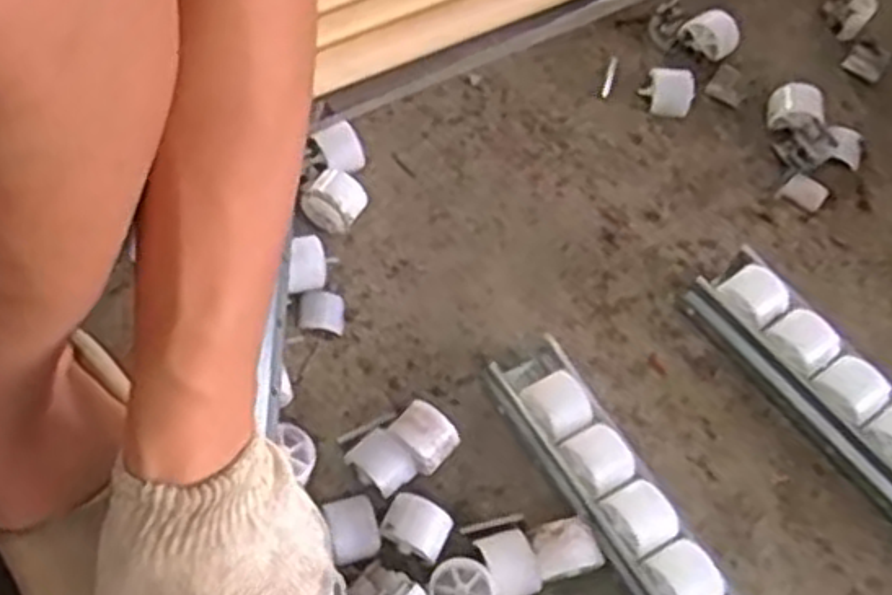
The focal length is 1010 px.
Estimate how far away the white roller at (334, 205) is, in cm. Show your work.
Opposite edges: (352, 175), (314, 224)
Real size ≈ 4.0 cm
Size in pixels = √((352 − 314)² + (224 − 175)²) = 62 px
Depth = focal length × real size / size in pixels = 1010 × 4.0 / 62 = 65.2 cm
